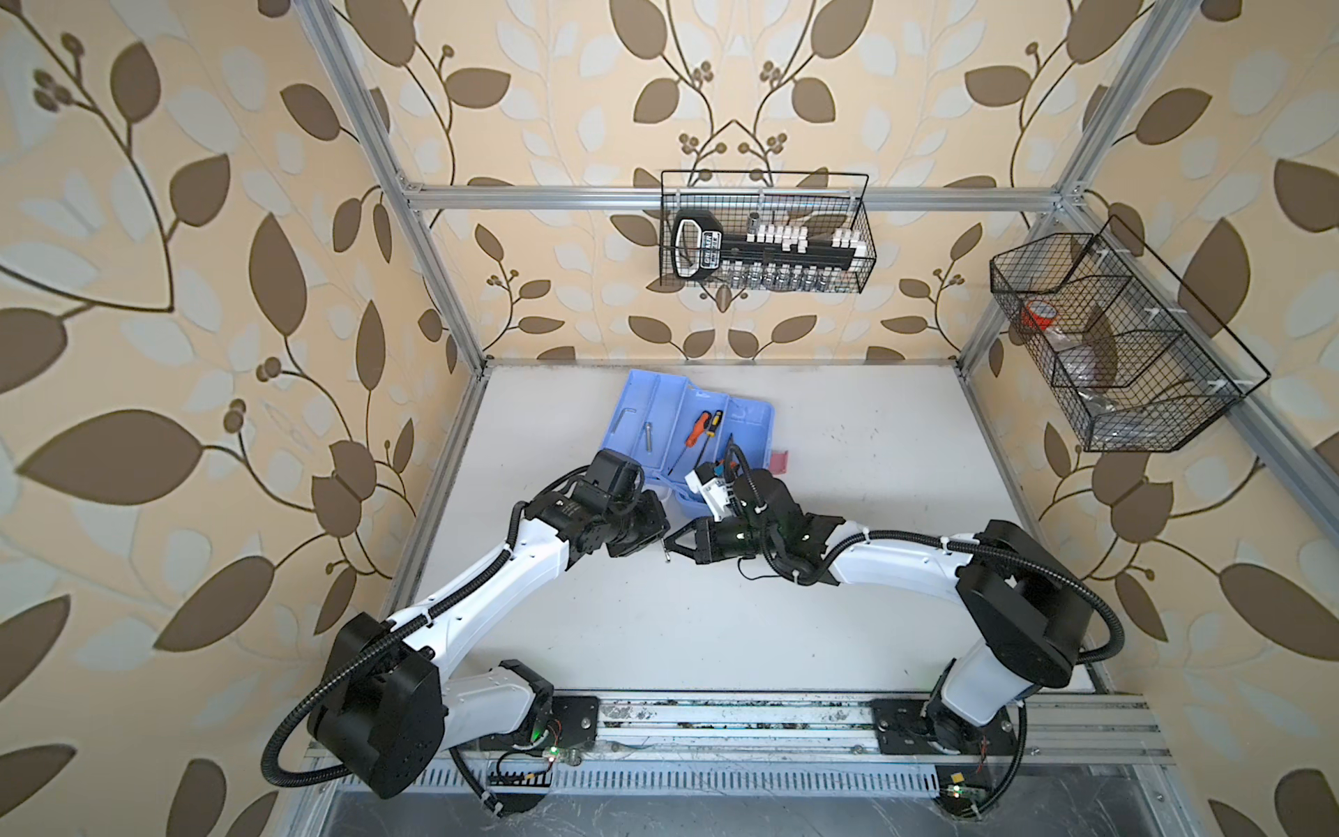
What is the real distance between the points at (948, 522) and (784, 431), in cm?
35.6
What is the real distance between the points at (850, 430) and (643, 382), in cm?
45.7
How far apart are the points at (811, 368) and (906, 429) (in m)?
0.256
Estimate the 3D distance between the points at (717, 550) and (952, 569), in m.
0.332
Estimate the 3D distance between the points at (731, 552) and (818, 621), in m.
0.246
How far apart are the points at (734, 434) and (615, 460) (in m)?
0.475
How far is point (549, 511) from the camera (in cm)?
59.1
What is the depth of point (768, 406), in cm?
106.2
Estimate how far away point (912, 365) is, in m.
1.233
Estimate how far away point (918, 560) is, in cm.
52.7
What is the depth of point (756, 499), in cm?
65.9
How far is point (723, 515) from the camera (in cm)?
76.4
